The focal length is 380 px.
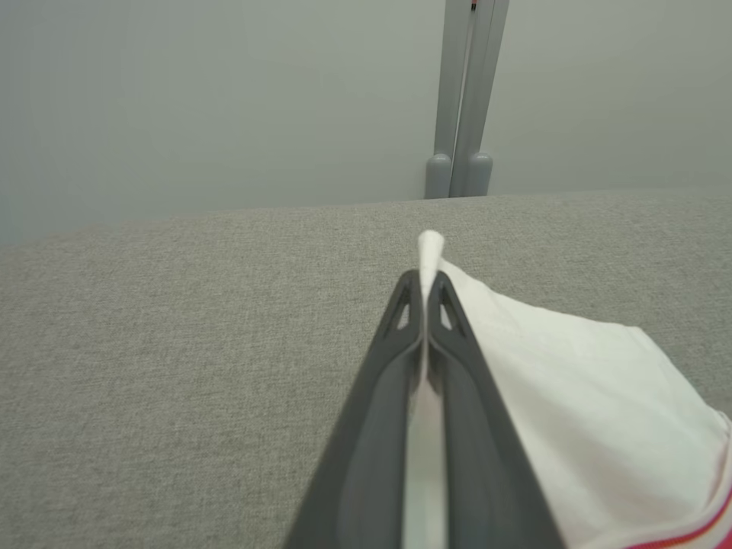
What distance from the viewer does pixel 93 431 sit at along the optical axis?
0.165m

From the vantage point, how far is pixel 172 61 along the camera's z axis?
452mm

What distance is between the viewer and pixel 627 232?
0.765 ft

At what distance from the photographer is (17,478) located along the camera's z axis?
155 millimetres

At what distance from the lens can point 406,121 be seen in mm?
508

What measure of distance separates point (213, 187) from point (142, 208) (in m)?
0.121

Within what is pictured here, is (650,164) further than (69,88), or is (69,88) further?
(650,164)

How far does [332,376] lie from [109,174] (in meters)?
0.555

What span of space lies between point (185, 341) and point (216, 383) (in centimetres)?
3.2

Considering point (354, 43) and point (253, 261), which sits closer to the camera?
point (253, 261)

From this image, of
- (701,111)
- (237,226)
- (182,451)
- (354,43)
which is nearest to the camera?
(182,451)

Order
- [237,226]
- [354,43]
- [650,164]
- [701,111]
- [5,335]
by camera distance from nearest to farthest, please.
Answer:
[5,335] → [237,226] → [354,43] → [701,111] → [650,164]

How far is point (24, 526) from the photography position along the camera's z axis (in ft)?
0.468

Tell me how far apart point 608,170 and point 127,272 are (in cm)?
65.9

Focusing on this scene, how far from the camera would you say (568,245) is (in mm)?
226

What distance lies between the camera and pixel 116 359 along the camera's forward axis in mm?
189

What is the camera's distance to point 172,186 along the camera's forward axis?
0.577 meters

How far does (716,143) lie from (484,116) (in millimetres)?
412

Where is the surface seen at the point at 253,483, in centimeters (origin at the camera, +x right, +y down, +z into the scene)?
(-4.2, 7.8, 14.6)

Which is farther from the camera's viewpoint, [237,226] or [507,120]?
[507,120]

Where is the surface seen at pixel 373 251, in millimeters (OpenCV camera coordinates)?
(5, -15, 230)

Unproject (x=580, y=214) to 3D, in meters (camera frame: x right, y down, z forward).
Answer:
(0.156, -0.044, 0.251)

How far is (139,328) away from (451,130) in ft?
1.523
